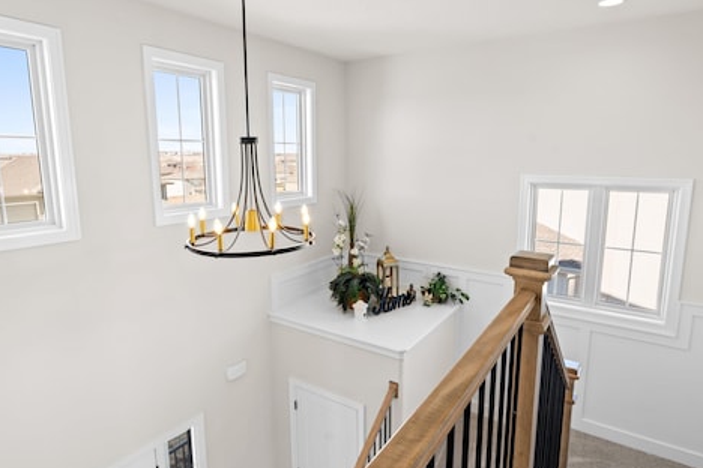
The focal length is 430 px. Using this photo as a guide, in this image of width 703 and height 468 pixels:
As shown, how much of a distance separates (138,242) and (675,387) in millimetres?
4342

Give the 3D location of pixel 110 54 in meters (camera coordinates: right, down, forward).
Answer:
(-1.57, -1.17, 2.80)

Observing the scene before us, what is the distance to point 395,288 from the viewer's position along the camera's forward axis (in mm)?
4543

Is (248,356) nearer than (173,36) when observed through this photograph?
No

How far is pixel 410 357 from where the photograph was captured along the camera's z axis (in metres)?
3.58

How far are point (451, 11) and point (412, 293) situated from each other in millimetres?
2617

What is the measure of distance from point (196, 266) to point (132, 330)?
2.14 feet

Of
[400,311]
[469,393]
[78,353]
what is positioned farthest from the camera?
[400,311]

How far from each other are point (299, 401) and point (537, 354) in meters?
3.05

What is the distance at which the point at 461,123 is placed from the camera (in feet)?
13.6

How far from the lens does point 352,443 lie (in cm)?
394

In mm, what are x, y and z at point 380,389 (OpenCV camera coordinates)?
(252, 1312, 3682)

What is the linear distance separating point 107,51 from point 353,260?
2.77 m

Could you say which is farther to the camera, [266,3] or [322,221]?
[322,221]

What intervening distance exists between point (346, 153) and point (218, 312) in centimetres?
228

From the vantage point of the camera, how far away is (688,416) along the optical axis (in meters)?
3.48

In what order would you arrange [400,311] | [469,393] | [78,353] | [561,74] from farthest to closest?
[400,311], [561,74], [78,353], [469,393]

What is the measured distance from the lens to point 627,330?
143 inches

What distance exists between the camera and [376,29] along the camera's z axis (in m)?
3.51

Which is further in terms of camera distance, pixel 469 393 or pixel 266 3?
pixel 266 3

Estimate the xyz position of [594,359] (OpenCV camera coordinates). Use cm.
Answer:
(215, 110, 381)

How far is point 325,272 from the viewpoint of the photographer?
4833mm

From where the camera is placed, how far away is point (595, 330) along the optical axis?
378 cm
